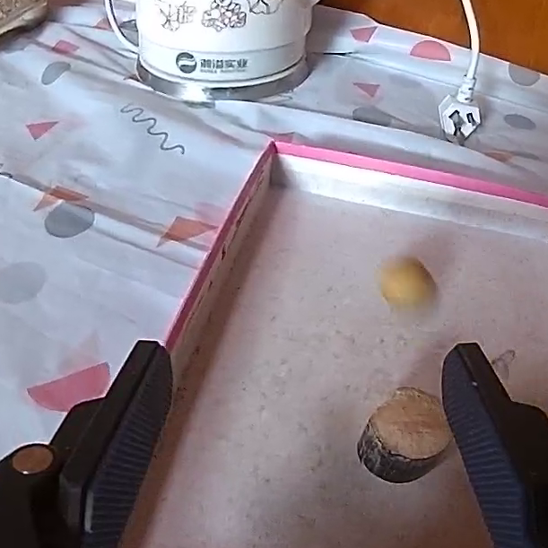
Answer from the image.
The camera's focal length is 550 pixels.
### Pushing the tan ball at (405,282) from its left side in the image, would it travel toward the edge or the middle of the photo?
The edge.

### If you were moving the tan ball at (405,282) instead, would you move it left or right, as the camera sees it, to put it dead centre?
Left.

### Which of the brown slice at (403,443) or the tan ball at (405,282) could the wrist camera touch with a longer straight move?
The tan ball.

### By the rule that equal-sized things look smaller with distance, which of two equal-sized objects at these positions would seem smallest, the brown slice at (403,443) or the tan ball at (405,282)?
The tan ball.

